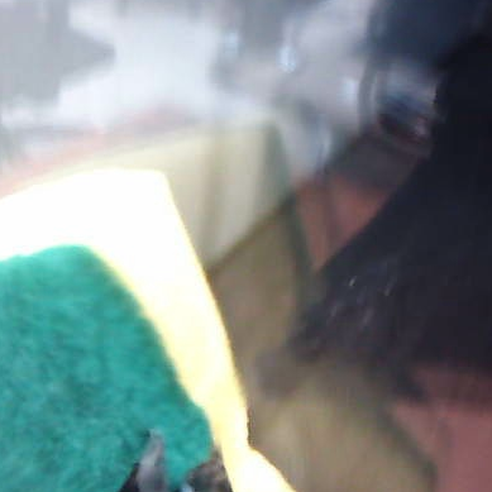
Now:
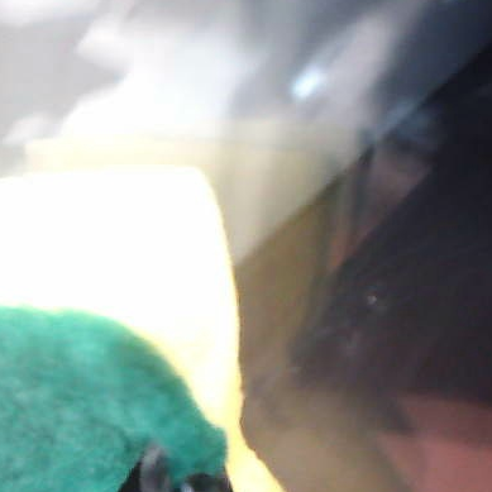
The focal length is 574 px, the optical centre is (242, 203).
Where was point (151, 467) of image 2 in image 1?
on the gripper
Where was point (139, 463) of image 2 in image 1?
on the gripper
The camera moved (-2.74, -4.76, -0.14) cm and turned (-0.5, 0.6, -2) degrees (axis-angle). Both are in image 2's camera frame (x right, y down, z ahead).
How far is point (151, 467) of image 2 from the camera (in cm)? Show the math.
Match in image 1: it moves with the camera, so can't triangulate
Estimated depth ≈ 8.2 cm
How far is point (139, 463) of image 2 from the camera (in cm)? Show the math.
Match in image 1: it moves with the camera, so can't triangulate
Estimated depth ≈ 8.3 cm
